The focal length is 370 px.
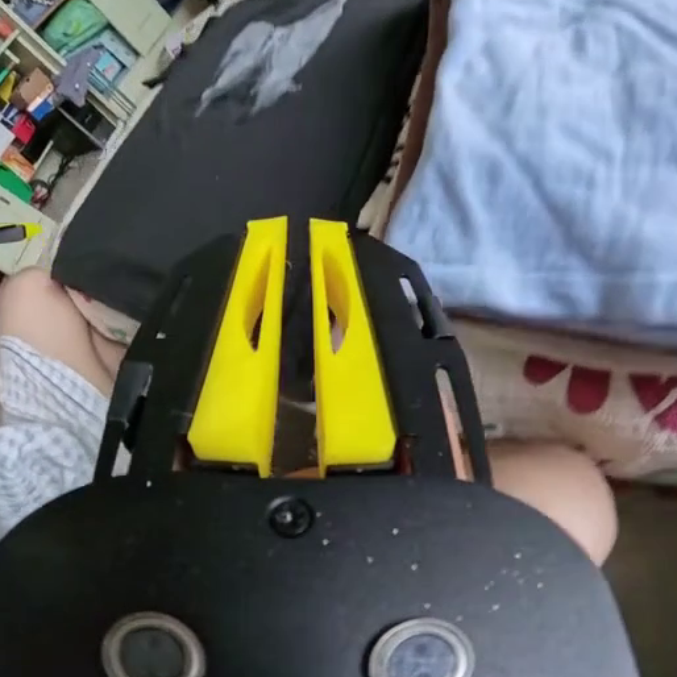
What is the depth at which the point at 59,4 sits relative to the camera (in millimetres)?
1420

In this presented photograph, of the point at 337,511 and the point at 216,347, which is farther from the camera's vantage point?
the point at 216,347

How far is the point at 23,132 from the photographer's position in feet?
6.234

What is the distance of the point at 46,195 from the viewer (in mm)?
2343

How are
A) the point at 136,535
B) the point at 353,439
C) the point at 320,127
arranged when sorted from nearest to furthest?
the point at 136,535 → the point at 353,439 → the point at 320,127

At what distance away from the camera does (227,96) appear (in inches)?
20.14

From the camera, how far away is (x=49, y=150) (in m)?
2.261

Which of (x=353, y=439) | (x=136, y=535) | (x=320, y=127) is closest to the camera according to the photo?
(x=136, y=535)

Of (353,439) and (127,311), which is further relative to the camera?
(127,311)

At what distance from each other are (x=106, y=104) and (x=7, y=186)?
1.016 meters

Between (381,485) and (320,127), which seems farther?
(320,127)

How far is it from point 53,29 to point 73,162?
3.764 ft

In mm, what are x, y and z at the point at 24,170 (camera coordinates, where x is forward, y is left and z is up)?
(2028, 2507, 1172)

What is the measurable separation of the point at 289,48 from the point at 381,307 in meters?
0.624

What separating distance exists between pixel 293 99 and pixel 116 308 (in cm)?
42.3

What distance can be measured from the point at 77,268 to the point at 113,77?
2850 mm

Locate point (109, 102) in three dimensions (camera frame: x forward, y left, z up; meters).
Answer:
(2.077, 1.779, 1.740)

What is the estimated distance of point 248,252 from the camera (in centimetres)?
9.7

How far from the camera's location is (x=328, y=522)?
0.175 ft

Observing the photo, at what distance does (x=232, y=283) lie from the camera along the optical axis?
0.294 ft

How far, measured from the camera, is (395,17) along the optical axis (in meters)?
0.407

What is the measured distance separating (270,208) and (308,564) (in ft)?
1.385

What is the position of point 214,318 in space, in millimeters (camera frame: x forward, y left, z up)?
(82, 28, 4)
